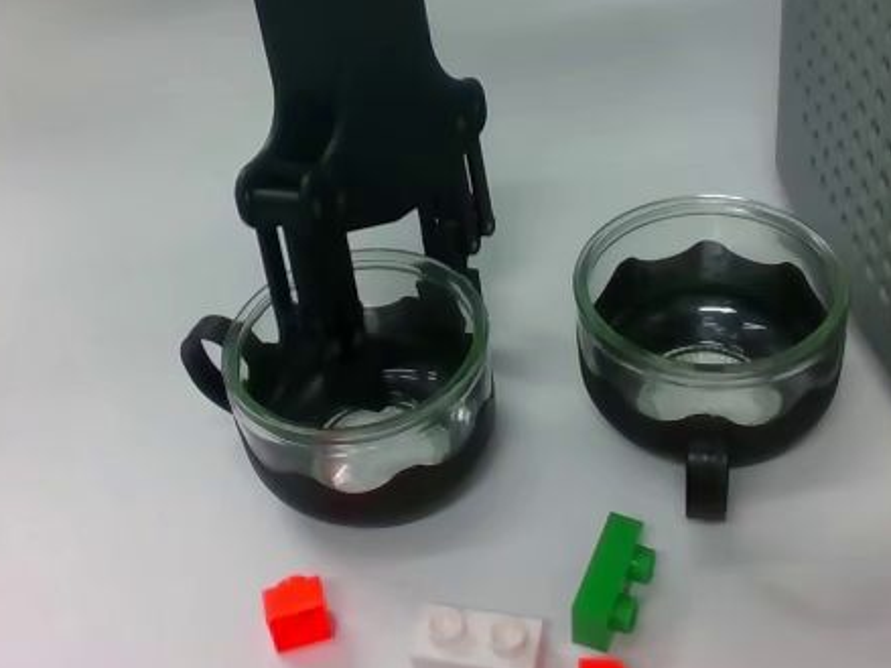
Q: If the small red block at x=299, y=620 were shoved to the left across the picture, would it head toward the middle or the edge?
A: The edge.
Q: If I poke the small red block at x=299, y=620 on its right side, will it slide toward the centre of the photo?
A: No.
